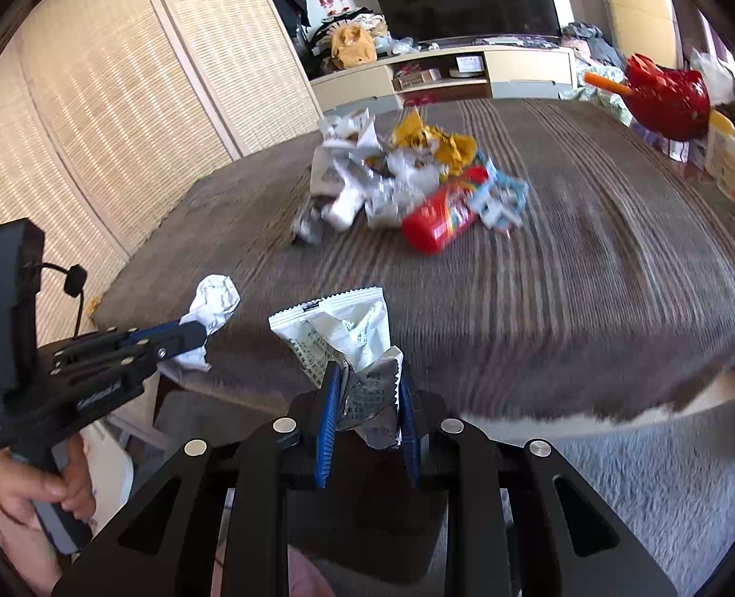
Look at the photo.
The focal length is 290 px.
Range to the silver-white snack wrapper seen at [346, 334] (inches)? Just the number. 4.6
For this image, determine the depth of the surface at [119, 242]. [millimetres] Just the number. 658
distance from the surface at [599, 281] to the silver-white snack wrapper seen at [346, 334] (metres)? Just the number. 0.166
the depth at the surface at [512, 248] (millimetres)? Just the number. 190
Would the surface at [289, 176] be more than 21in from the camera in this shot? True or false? False.
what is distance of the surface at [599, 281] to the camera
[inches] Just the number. 5.8
